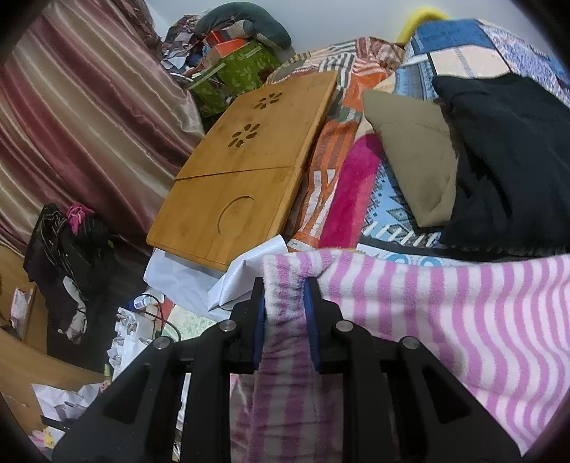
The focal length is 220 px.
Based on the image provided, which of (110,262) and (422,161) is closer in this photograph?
(422,161)

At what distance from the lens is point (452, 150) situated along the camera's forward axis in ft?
0.43

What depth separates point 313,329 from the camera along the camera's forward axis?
7.7 cm

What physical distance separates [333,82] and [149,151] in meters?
1.12

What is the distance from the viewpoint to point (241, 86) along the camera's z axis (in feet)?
3.36

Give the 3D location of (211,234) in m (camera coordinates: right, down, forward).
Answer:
(-0.108, 0.006, 0.308)

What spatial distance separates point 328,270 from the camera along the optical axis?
0.12 metres

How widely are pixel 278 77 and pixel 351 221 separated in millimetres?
718

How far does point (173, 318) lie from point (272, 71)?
3.212ft

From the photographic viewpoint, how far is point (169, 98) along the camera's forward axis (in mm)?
1051

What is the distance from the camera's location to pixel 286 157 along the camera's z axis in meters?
0.32

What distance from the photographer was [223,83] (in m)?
1.02

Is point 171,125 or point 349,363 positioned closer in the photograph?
point 349,363

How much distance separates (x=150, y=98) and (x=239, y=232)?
1312 millimetres

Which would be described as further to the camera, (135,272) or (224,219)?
(135,272)

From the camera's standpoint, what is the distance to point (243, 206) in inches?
12.05

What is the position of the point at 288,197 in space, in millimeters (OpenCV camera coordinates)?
(4, -42, 280)

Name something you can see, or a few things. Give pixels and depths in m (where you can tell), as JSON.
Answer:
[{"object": "smooth wooden board", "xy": [242, 160], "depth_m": 0.367}, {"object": "fluffy pink-and-white striped towel", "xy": [445, 320]}]
